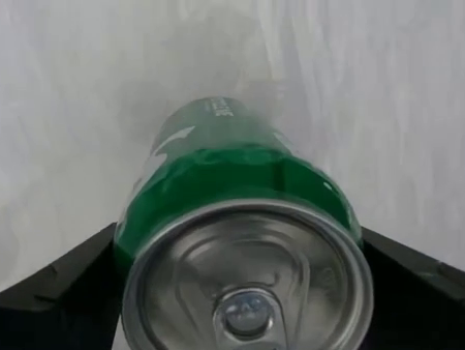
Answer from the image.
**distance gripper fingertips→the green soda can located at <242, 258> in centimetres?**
Around 3.4 cm.

